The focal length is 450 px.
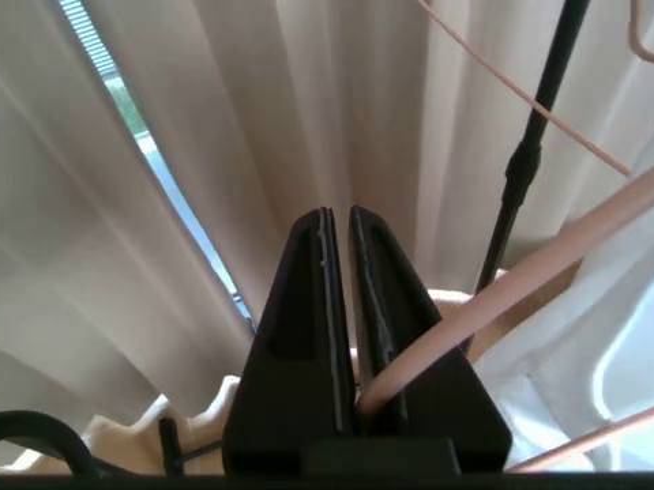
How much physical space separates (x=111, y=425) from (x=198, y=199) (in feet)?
2.710

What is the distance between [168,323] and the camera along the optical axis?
0.869m

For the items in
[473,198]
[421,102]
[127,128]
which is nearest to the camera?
[127,128]

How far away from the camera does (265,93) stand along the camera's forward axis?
573 millimetres

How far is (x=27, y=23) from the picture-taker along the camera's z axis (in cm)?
41.7

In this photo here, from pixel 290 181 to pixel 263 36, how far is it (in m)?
0.244

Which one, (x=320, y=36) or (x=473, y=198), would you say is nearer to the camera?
(x=320, y=36)

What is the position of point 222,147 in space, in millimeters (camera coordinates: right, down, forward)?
(-145, -135, 604)

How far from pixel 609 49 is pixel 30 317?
1.002 m

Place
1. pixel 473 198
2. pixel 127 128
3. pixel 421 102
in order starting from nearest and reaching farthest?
pixel 127 128 → pixel 421 102 → pixel 473 198

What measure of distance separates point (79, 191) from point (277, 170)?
28.0 centimetres

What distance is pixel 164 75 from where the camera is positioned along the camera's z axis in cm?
49.4

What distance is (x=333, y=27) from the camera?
534mm

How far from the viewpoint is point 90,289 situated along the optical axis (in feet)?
2.306

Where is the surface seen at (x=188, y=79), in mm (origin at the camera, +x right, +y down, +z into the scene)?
(-164, -196, 514)

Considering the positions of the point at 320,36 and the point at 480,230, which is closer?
the point at 320,36

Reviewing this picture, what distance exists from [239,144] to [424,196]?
384mm

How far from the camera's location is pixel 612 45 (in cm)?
68.2

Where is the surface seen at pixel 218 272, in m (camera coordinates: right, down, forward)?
(-0.195, 0.049, 0.784)

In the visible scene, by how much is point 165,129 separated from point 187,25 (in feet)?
0.407

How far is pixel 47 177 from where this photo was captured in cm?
54.4

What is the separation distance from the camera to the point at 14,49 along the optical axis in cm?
42.9
